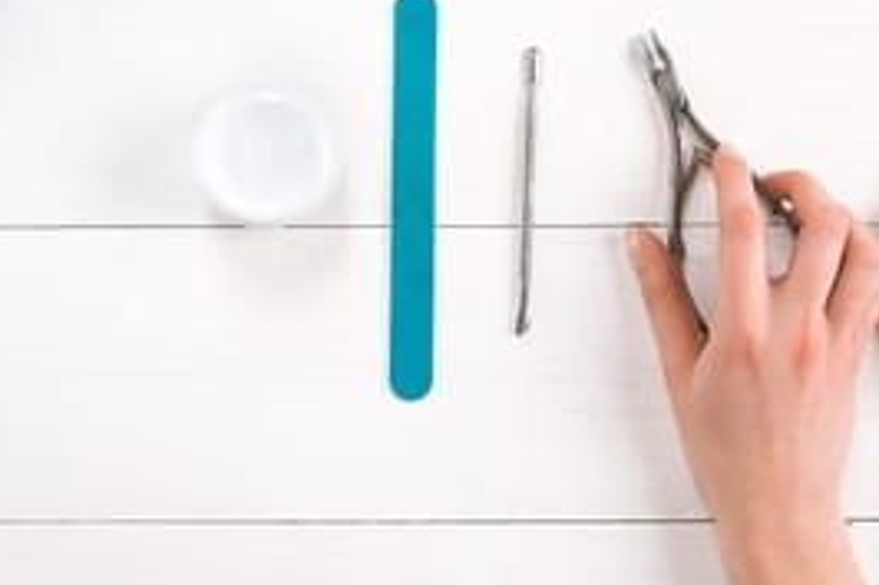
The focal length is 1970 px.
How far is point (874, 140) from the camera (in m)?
0.849
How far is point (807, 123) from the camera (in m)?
0.849
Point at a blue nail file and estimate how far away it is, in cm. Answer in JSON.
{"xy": [414, 190], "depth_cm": 84.1}
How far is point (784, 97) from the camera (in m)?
0.849
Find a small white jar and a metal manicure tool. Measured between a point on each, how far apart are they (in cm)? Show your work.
Small white jar: pixel (266, 156), depth: about 84.3 cm
Metal manicure tool: pixel (527, 190), depth: about 84.3 cm
Offset across the image: about 11.3 cm
Depth offset = 84.3 - 84.3 = 0.0 cm
Straight-line distance = sqrt(offset across the image^2 + depth offset^2) = sqrt(11.3^2 + 0.0^2) = 11.3 cm
